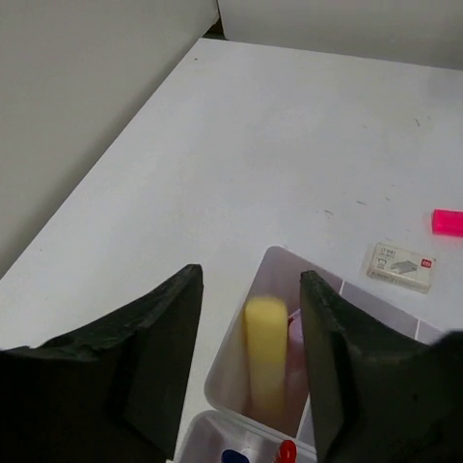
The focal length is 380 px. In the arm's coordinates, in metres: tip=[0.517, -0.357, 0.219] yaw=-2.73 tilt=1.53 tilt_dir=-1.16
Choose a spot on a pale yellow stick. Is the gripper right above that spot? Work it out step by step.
Pale yellow stick: at (266, 352)
Going straight down, the gripper lands at: (262, 330)
Gap right in the image ≈ 0.000 m
Gap up in the image ≈ -0.007 m
Image right, in the arm's axes = (cos(yaw), sin(yaw)) = (cos(-2.73), sin(-2.73)) = (-0.916, -0.400)
Image up, in the arm's axes = (-sin(yaw), cos(yaw)) = (0.400, -0.916)
Move = gap right · image right + gap up · image up = 0.000 · (-0.916, -0.400) + (-0.007) · (0.400, -0.916) = (-0.003, 0.006) m
New position = tip + move = (0.517, -0.357) + (-0.003, 0.006) = (0.514, -0.351) m
Length of the move = √((-0.003)² + 0.006²) = 0.007 m
Lined up (within 0.02 m)? 0.007 < 0.02, so yes
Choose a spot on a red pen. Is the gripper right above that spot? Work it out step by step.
Red pen: at (286, 449)
Going straight down, the gripper lands at: (262, 330)
Gap right in the image ≈ 0.009 m
Gap up in the image ≈ -0.051 m
Image right, in the arm's axes = (cos(yaw), sin(yaw)) = (cos(-2.73), sin(-2.73)) = (-0.916, -0.400)
Image up, in the arm's axes = (-sin(yaw), cos(yaw)) = (0.400, -0.916)
Move = gap right · image right + gap up · image up = 0.009 · (-0.916, -0.400) + (-0.051) · (0.400, -0.916) = (-0.029, 0.043) m
New position = tip + move = (0.517, -0.357) + (-0.029, 0.043) = (0.488, -0.314) m
Length of the move = √((-0.029)² + 0.043²) = 0.052 m
Lined up (within 0.02 m)? 0.052 ≥ 0.02, so no
